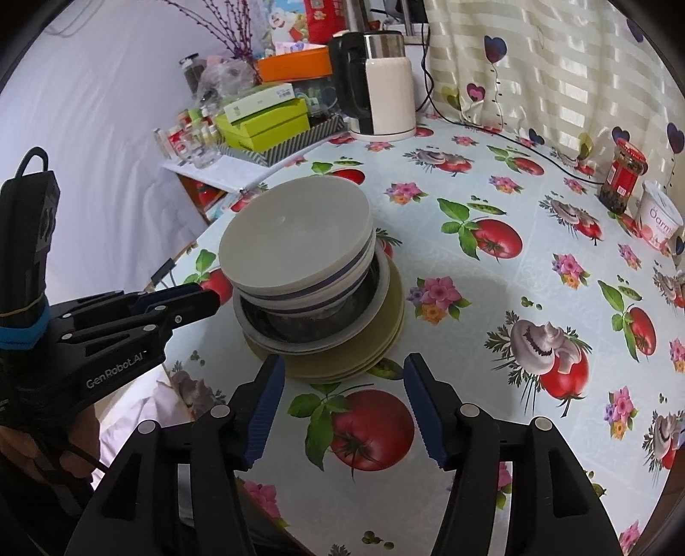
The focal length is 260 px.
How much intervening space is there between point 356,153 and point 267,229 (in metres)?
0.34

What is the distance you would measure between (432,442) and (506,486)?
0.491 feet

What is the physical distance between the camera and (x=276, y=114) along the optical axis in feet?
1.46

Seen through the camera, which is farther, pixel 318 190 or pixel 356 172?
pixel 356 172

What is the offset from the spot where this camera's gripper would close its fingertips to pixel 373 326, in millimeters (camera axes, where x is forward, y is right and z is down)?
(74, 24, -9)

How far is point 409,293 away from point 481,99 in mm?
553

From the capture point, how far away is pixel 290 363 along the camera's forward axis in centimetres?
19.1

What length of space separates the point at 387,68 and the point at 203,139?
506mm

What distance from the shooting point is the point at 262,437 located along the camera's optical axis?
8.0 centimetres

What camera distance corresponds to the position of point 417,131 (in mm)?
478

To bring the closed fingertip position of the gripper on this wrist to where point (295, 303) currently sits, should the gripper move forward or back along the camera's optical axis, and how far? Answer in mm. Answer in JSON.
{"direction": "forward", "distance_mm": 23}

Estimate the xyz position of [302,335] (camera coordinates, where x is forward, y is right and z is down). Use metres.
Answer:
(0.189, -0.029, 0.033)

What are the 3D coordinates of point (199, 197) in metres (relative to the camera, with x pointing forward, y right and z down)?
(0.909, -0.575, -0.378)

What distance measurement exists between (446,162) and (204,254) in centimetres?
41.4

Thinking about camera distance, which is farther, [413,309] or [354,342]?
[413,309]

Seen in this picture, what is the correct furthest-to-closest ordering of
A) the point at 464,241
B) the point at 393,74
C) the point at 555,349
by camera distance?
the point at 393,74 > the point at 464,241 > the point at 555,349

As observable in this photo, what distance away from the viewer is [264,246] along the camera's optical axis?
17.4 centimetres

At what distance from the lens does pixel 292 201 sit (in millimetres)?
193

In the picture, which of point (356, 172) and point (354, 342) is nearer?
point (354, 342)

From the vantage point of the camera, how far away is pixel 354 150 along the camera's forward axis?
0.45 metres

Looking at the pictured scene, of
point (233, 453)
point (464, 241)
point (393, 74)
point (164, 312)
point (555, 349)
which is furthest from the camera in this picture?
point (393, 74)

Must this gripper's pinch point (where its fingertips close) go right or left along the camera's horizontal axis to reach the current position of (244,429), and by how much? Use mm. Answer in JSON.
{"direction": "left", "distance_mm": 33}

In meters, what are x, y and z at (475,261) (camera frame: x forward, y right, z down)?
(0.257, 0.143, -0.032)

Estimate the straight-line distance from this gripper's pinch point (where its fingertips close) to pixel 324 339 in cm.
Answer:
4.6

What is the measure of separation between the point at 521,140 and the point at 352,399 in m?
0.62

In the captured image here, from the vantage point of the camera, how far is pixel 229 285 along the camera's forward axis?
30.2 cm

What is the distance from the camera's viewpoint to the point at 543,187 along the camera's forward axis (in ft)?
1.03
